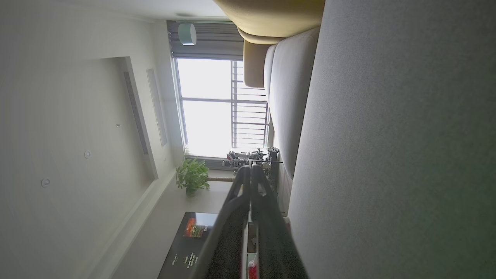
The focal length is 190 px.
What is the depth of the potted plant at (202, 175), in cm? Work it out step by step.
Real span ≈ 55.4 cm
Opposite edges: (197, 160), (208, 189)
Span in pixels = √((208 - 197)² + (189 - 160)²) = 31 px
Depth = focal length · real span / span in pixels = 190 · 55.4 / 31 = 339.5 cm
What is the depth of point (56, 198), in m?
1.502
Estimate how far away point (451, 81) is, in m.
0.109
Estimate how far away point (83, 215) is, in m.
1.776
